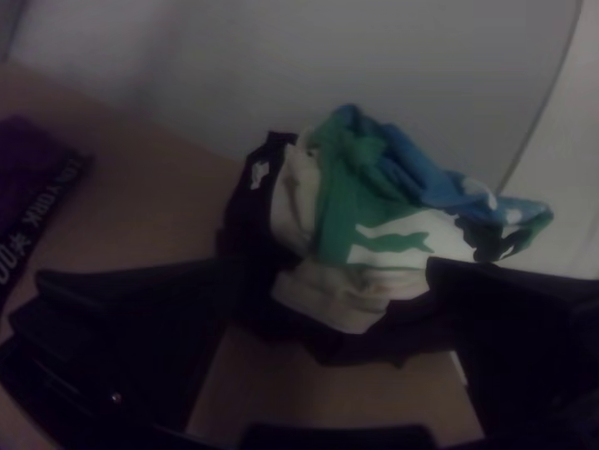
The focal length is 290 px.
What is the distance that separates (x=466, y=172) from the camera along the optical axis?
2.203ft

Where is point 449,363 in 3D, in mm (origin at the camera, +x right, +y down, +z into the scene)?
(178, 181, 292)

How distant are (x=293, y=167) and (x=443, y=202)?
0.412ft

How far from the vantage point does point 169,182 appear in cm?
39.2

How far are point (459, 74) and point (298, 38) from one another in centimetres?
40.1

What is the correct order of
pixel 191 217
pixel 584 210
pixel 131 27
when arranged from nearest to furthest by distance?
pixel 191 217 < pixel 131 27 < pixel 584 210

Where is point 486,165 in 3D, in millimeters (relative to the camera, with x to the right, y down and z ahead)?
(512, -155, 655)

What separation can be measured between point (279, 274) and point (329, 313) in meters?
0.047

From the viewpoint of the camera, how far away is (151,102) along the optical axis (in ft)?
2.033

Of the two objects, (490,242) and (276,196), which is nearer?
(490,242)

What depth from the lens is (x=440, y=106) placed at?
589 millimetres

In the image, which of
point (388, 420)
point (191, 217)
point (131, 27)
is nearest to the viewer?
point (388, 420)

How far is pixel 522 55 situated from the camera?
1.583 feet

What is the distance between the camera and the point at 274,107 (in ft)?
2.040

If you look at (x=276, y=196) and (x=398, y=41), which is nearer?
(x=276, y=196)

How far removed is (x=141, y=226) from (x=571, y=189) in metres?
1.147

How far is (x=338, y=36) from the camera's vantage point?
53.0 cm

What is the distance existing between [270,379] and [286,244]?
0.116 meters

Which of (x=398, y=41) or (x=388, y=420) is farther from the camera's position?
(x=398, y=41)

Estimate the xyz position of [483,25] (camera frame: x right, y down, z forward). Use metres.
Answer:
(0.444, -0.489, 0.467)

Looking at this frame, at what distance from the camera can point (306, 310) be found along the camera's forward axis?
20.5cm

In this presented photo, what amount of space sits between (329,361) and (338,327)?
0.027m

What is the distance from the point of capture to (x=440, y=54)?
525 millimetres
